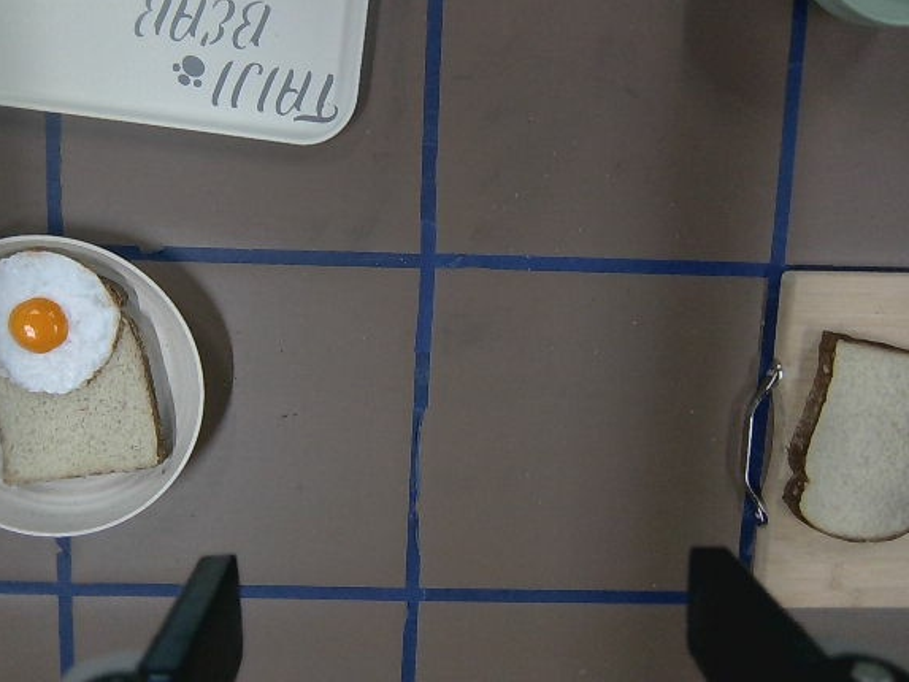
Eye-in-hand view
The planar move that aligns the end effector with the fried egg is 23.9 cm to the left and 1.7 cm up.
Measured along the approach axis, the fingertips are short of the fried egg by 30.5 cm.
